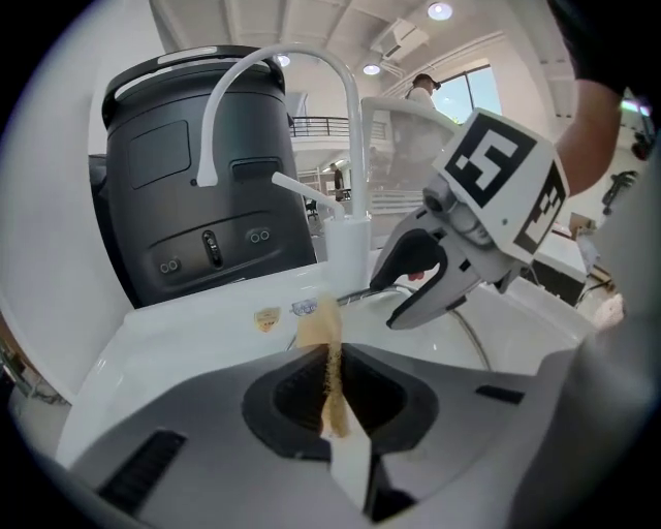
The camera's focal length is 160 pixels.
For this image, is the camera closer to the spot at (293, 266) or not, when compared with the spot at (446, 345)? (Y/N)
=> N
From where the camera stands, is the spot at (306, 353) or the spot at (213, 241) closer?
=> the spot at (306, 353)
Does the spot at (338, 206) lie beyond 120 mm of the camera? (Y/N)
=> Y
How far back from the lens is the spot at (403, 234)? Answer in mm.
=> 166 mm
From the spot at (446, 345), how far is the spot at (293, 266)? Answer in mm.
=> 420 mm
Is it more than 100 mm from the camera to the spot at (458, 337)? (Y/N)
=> Y
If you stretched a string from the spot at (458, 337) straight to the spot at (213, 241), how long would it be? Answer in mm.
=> 506 mm
